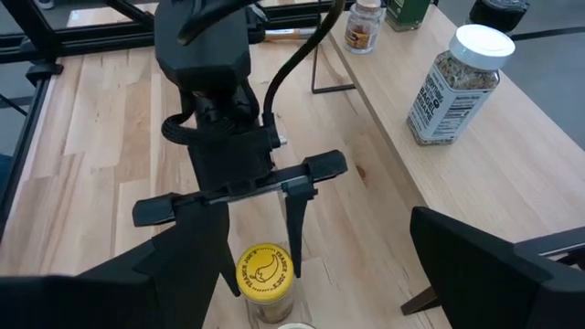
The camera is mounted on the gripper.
**Does the white-lidded spice jar near (462, 80) fit in 0.02 m of space side to side? Write 1 for yes and 0 for no.**
0

**the depth at the white lid near (482, 47)? Round it. Use a full sentence.**
The white lid near (482, 47) has a depth from the camera of 0.22 m.

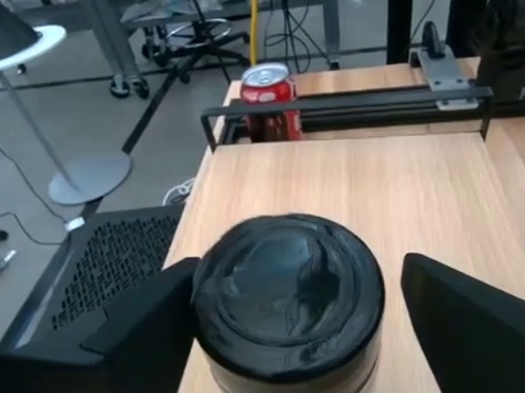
**Does the black lid fit in 0.02 m of space side to side? Write 1 for yes and 0 for no.**
0

**the depth at the black lid? Round it. Use a full sentence.**
The black lid has a depth from the camera of 0.08 m.

